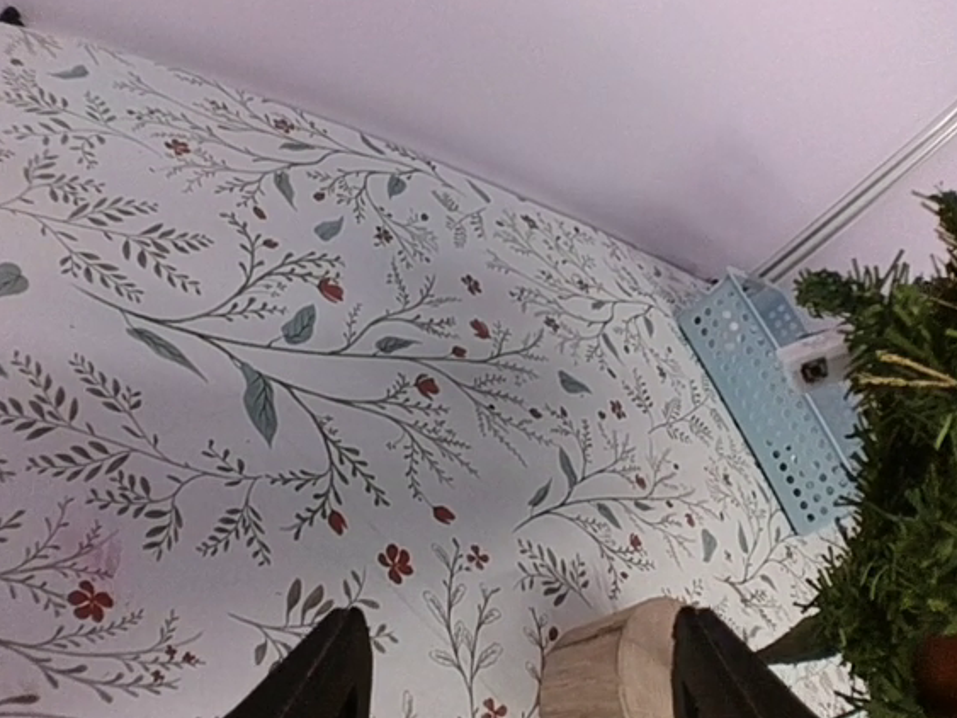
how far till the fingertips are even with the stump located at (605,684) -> About 6.8 centimetres, forward only.
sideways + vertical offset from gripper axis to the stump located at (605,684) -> Move 3.5 centimetres to the right and 13.2 centimetres down.
